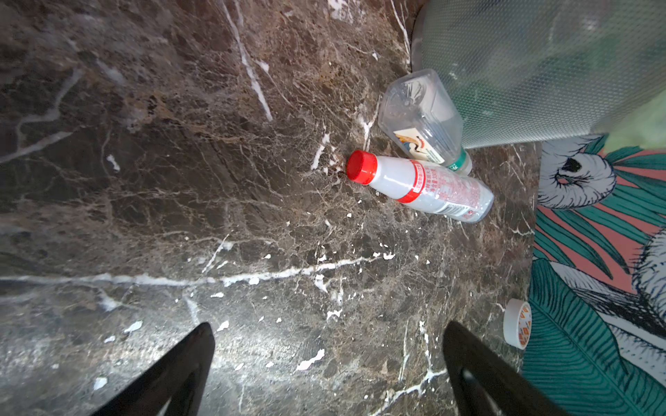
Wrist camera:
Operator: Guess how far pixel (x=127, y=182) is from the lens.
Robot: 0.146 metres
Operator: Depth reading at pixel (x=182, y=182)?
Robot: 0.162 metres
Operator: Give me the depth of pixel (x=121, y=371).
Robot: 0.144 metres
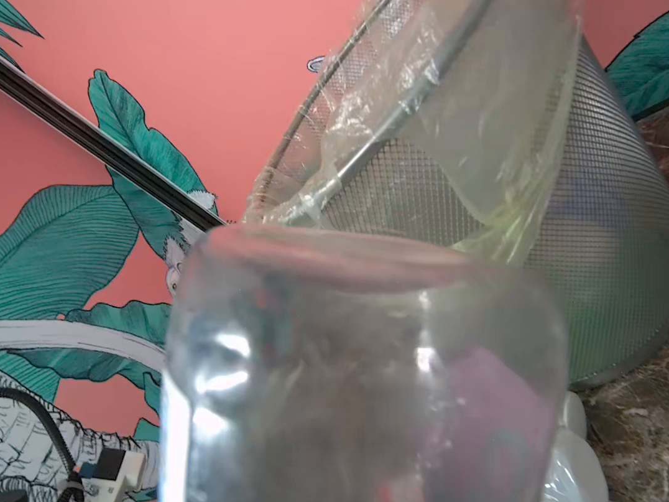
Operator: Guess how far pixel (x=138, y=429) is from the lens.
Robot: 0.744 metres
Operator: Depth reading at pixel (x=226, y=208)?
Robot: 0.900 metres
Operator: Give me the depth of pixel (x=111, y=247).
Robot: 0.807 metres
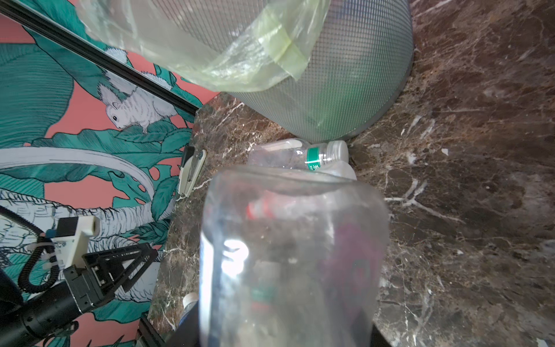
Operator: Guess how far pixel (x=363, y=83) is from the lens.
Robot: 0.222 metres
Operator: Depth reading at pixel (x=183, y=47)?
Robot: 0.142 metres
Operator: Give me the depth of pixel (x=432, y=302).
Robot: 0.186 metres
